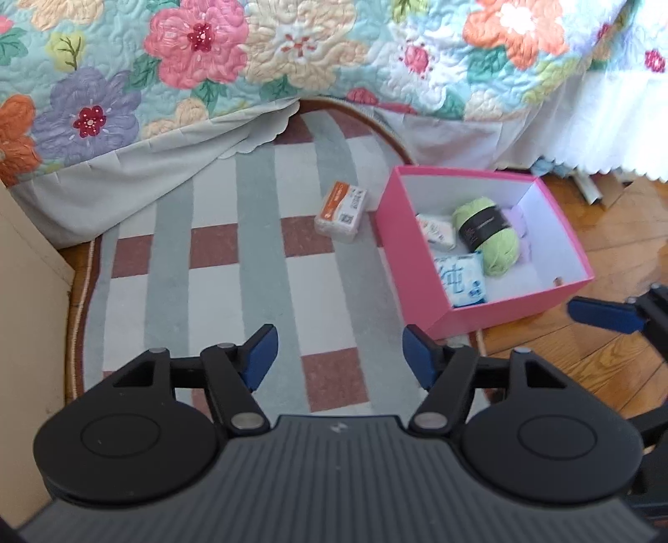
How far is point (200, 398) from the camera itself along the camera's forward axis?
0.302 m

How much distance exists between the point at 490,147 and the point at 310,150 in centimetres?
30.3

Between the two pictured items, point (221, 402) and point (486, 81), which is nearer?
point (221, 402)

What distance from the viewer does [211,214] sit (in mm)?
445

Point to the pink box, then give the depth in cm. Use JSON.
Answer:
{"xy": [422, 272], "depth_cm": 33.8}

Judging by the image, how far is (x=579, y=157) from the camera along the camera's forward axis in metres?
0.467

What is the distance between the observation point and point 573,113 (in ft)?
1.457

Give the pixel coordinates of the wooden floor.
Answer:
[618,251]

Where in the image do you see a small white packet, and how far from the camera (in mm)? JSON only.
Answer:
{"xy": [436, 232], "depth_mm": 453}

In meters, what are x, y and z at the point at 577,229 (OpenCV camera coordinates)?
(0.565, -0.064, 0.571)

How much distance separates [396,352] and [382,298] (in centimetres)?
7.5

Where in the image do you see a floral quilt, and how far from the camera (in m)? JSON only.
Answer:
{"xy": [292, 54], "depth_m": 0.324}

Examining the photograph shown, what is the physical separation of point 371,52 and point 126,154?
0.360m

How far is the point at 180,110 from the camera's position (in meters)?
0.373

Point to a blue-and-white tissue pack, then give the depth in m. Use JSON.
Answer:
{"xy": [461, 281], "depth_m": 0.404}

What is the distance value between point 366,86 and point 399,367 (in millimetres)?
365

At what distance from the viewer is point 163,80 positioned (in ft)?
1.101

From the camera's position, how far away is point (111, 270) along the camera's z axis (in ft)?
1.230

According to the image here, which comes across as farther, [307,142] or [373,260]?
[307,142]

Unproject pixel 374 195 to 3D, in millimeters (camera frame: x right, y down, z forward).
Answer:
(62, -101, 502)

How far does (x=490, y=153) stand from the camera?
1.499ft

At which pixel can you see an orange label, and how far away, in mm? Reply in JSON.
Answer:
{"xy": [335, 201], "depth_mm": 447}
